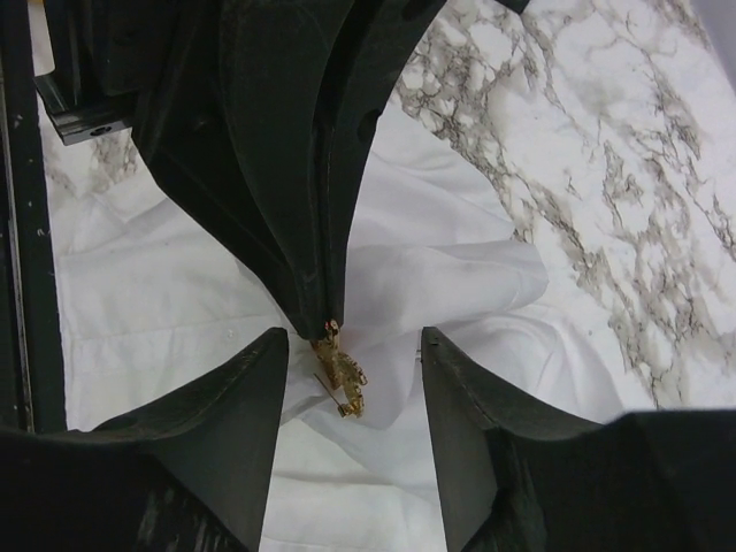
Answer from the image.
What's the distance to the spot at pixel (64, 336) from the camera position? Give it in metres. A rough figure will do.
0.37 m
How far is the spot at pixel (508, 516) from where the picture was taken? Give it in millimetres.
62 mm
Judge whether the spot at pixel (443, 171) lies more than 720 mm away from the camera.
No
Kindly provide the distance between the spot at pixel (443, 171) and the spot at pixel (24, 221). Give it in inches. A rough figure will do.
15 in
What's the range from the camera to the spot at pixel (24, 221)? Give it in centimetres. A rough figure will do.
40 cm
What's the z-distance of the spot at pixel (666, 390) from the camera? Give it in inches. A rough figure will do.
16 in
